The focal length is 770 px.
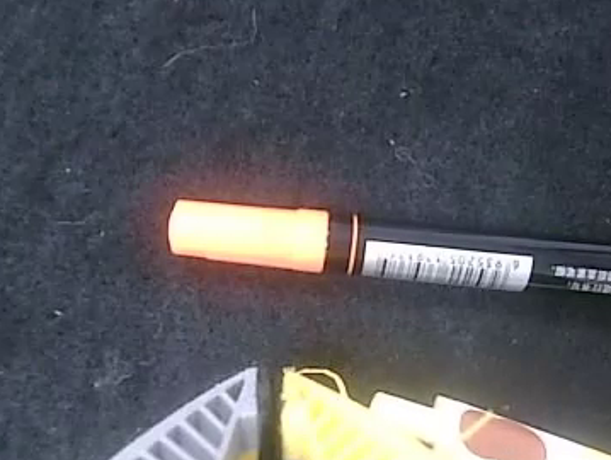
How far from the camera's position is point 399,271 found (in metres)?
0.14

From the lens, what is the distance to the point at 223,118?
17.2cm

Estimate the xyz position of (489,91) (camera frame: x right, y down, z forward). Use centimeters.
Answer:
(4.0, -3.0, 16.8)

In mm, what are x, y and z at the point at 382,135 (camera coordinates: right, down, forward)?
(17, -21, 169)

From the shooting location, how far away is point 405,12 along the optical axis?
172 mm

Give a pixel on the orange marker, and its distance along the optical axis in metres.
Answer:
[509, 266], 0.137 metres

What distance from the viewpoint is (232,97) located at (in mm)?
173

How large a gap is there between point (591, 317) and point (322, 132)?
0.07 metres

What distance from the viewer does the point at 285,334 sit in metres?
0.16

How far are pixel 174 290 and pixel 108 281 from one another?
0.57 inches

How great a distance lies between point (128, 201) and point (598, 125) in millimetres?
103

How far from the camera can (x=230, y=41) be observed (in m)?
0.17

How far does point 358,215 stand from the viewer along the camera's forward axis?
160 mm

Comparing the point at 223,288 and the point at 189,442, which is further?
the point at 223,288

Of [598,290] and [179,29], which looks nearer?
[598,290]

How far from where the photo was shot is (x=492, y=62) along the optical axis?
16.9 centimetres

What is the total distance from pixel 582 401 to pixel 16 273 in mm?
119
